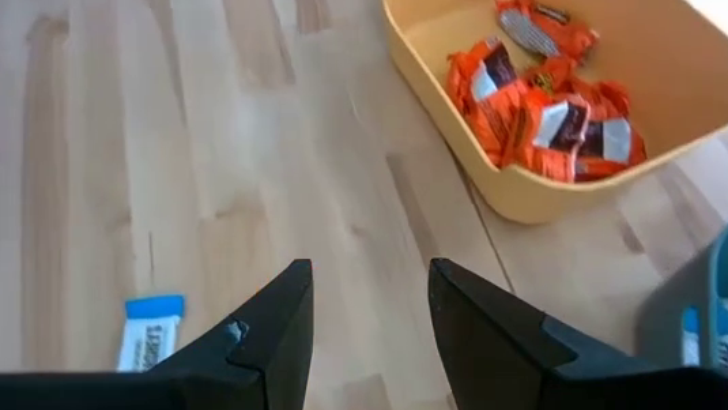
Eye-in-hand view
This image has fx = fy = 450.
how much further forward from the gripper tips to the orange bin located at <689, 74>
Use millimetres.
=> It's 167mm.
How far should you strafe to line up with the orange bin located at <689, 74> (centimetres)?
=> Looks like 18.9cm right.
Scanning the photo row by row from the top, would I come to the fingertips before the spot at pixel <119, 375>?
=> Yes.
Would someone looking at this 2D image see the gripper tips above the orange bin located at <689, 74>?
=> No.
